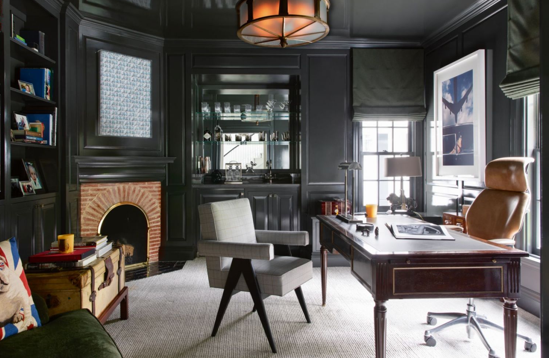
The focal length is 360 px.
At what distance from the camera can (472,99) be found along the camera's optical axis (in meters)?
4.12

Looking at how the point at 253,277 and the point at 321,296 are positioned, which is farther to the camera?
the point at 321,296

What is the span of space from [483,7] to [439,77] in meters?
1.01

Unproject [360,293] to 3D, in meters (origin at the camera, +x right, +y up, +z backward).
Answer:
(0.89, -1.19, -3.81)

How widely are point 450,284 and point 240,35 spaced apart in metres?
2.58

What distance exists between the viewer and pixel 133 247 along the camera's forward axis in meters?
4.92

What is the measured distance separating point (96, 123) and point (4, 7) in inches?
71.0

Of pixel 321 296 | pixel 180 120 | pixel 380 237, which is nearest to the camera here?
pixel 380 237

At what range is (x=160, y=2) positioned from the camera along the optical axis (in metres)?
4.05

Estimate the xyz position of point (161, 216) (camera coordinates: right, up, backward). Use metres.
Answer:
(-1.61, -0.54, -5.15)

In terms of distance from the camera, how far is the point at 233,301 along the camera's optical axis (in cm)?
351

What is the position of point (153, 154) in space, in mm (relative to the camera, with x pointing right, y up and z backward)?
(-1687, 333, -5014)

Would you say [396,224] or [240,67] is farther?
[240,67]

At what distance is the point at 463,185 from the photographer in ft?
14.3

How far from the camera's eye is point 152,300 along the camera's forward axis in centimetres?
358

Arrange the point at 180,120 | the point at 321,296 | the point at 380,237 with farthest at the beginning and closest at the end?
the point at 180,120 > the point at 321,296 > the point at 380,237

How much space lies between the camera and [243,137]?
5685mm

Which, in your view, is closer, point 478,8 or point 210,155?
point 478,8

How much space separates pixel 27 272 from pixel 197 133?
354cm

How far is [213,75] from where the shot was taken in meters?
5.31

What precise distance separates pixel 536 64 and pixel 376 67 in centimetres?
245

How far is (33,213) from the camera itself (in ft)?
11.0

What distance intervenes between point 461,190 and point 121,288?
12.7 feet
